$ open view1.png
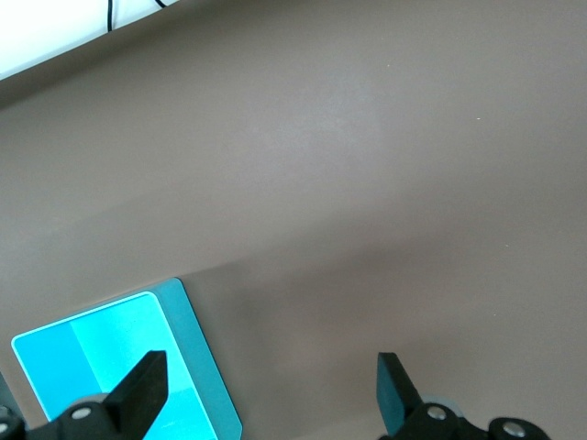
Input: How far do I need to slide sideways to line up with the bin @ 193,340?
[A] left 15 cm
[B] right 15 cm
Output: A
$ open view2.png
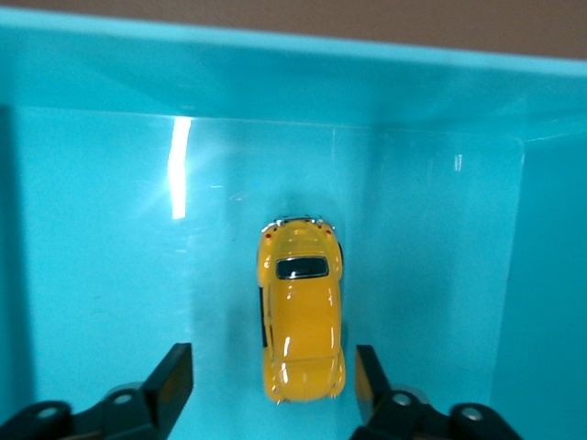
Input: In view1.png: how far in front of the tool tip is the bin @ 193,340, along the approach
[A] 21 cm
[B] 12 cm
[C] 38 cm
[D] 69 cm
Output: C
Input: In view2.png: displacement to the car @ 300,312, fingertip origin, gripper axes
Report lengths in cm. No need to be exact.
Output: right 1 cm; up 2 cm; forward 1 cm
